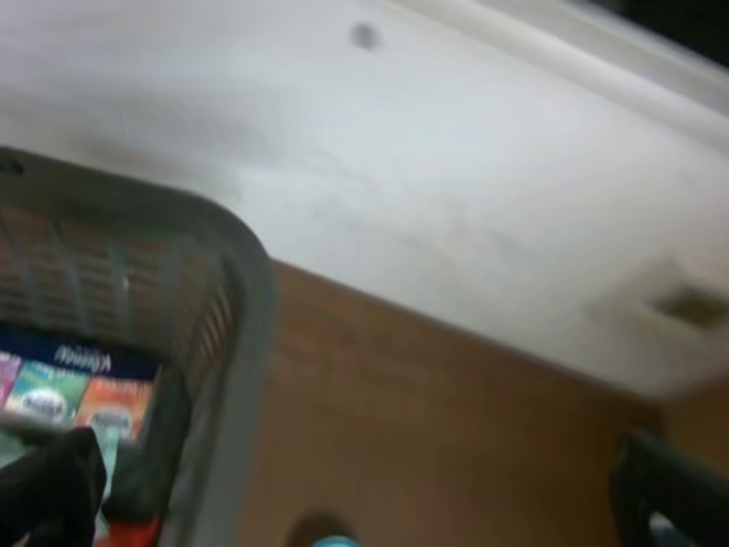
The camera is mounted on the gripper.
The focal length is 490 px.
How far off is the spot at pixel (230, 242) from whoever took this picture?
Maybe 302 mm.
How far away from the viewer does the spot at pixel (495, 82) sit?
Its depth is about 378 mm.
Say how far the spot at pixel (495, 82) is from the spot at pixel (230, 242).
Roughly 236 mm in a straight line.
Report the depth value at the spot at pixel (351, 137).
446 mm.
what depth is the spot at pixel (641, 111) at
373 mm, roughly.
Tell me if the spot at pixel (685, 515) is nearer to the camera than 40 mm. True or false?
False
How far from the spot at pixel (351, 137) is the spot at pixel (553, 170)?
My estimate is 180 mm.
